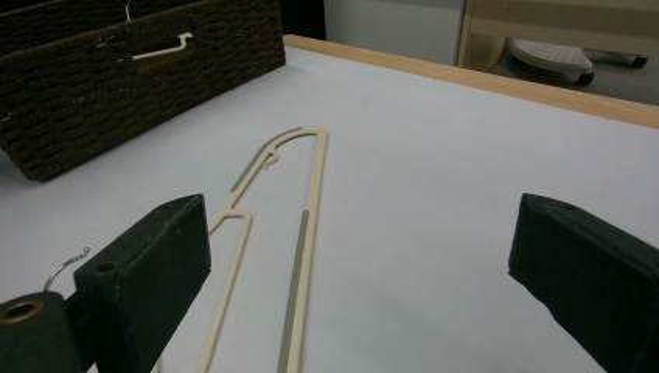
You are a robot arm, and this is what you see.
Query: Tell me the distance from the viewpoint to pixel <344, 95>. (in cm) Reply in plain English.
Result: The camera sees pixel <344, 95> at a depth of 45.1 cm.
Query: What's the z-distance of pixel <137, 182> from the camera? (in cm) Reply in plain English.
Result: The camera sees pixel <137, 182> at a depth of 35.2 cm.
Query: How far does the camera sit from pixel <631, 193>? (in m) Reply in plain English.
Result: The range from the camera to pixel <631, 193> is 0.274 m.
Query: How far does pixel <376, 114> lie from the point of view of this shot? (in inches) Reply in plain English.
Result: Looking through the camera, pixel <376, 114> is about 16.0 in away.
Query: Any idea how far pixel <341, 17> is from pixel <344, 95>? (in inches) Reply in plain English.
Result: Going straight from pixel <341, 17> to pixel <344, 95> covers 52.9 in.
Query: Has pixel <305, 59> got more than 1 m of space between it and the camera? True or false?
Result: false
